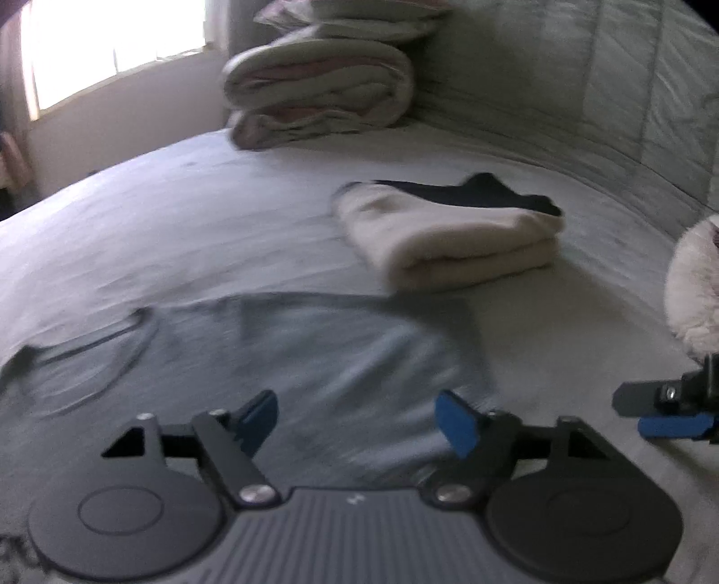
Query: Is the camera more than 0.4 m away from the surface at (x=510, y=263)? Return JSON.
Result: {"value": false}
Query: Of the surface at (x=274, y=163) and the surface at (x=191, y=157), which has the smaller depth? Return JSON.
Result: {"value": "surface at (x=274, y=163)"}
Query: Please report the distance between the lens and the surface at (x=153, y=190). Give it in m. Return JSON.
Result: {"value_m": 0.543}
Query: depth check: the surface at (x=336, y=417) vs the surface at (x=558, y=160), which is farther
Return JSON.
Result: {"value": "surface at (x=558, y=160)"}
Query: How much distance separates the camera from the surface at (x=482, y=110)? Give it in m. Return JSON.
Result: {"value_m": 0.602}
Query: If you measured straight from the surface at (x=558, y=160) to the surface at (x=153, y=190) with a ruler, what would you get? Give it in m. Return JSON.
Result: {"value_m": 0.765}
